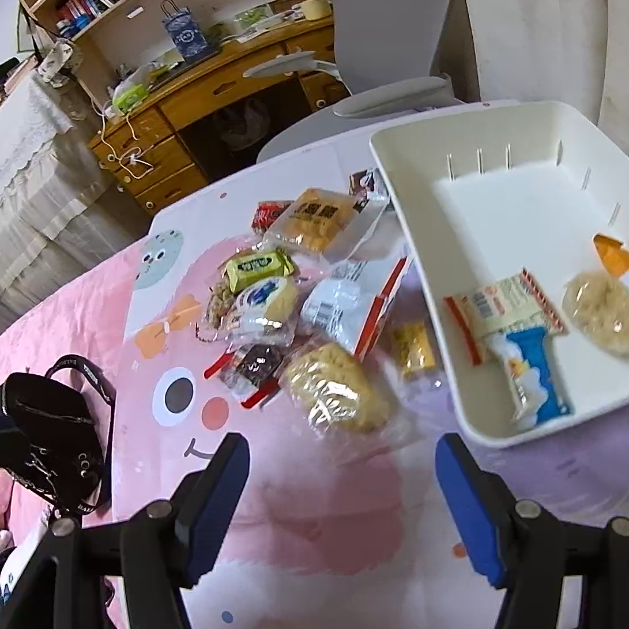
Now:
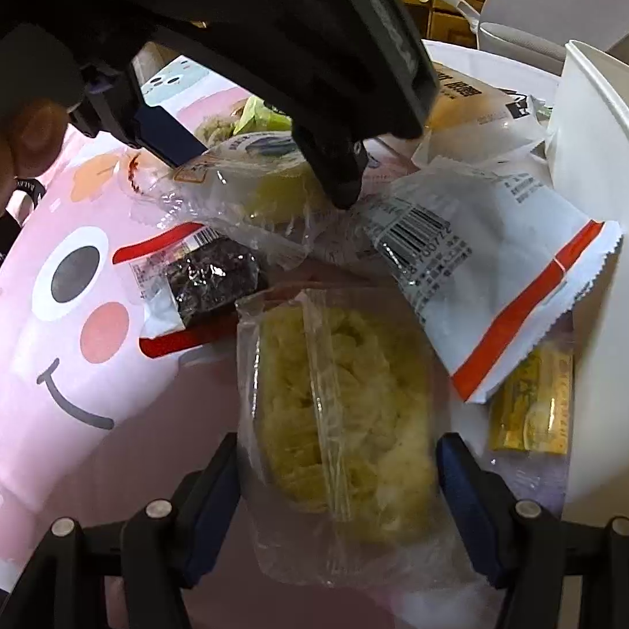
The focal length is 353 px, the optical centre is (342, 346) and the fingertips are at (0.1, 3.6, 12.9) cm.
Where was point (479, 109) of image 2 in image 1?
[341, 219]
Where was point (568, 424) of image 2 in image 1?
[431, 351]
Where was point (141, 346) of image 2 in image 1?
[243, 405]
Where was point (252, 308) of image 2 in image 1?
[281, 370]
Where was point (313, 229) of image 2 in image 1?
[291, 325]
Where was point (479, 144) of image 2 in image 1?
[348, 240]
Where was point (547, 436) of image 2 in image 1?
[419, 361]
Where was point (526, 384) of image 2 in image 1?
[403, 344]
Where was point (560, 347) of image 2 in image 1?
[415, 321]
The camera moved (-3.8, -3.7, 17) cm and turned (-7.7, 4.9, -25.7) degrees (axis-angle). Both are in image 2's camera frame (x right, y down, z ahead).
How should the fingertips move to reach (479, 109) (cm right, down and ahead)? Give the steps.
In image 1: (341, 219)
Lens distortion: too large to triangulate
Depth ≈ 14.3 cm
Right of the camera ≈ 7.2 cm
Down from the camera ≈ -12.4 cm
Offset = (right, down, depth) - fingertips = (7.2, -12.4, 14.3) - (0.1, 3.6, 12.9) = (7.1, -16.0, 1.4) cm
Would the fingertips close on that exact spot? no
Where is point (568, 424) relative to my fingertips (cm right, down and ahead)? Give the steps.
In image 1: (431, 351)
Lens distortion: too large to triangulate
Depth ≈ 11.1 cm
Right of the camera ≈ 8.6 cm
Down from the camera ≈ 3.0 cm
Offset = (right, down, depth) - fingertips = (8.6, 3.0, 11.1) - (0.1, 3.6, 12.9) = (8.5, -0.6, -1.8) cm
Would the fingertips close on that exact spot? no
